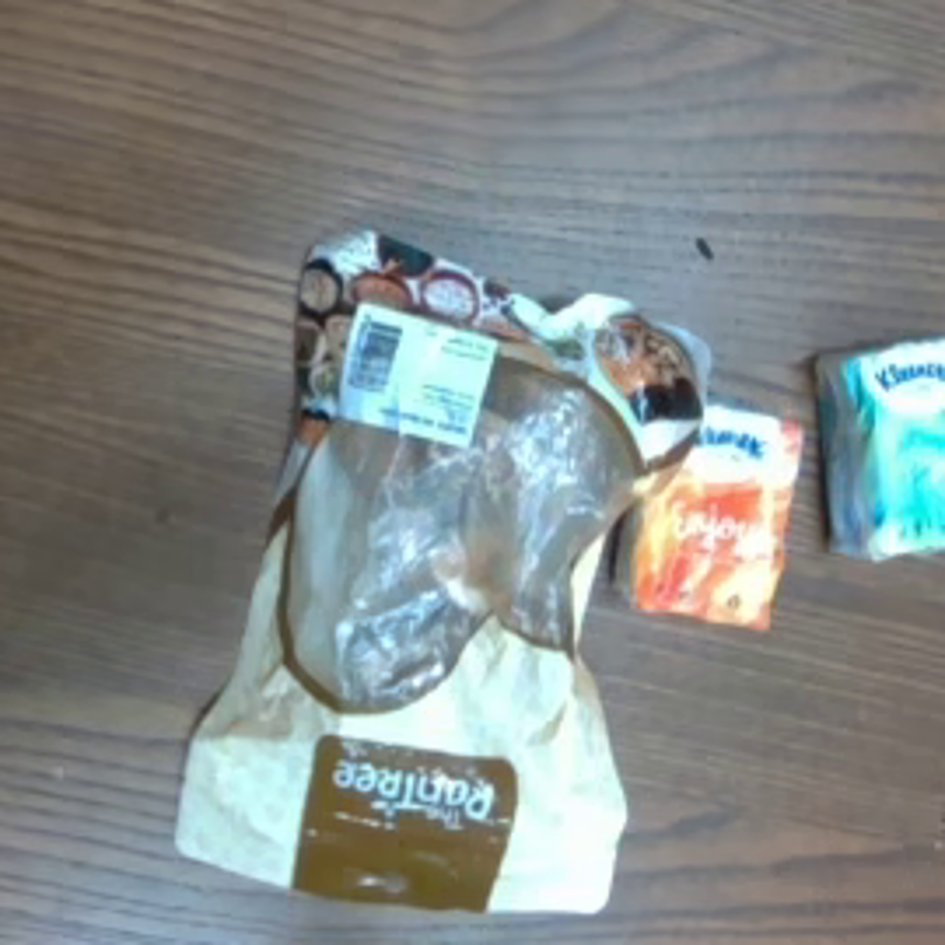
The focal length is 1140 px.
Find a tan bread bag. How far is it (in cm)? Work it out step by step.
Pixel: (404, 775)
Edge pixels: (379, 901), (523, 298)
Size in the image = √((523 − 379)² + (901 − 298)²) = 620 px
Real size ≈ 20.9 cm
Distance from the camera = focal length × real size / size in the image = 1140 × 20.9 / 620 = 38.4 cm
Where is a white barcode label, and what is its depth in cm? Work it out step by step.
Pixel: (418, 362)
Edge pixels: (347, 358), (482, 393)
Size in the image = √((482 − 347)² + (393 − 358)²) = 139 px
Real size ≈ 4.7 cm
Distance from the camera = focal length × real size / size in the image = 1140 × 4.7 / 139 = 38.5 cm
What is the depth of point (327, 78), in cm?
40.6
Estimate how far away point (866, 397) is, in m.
0.399
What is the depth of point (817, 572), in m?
0.421
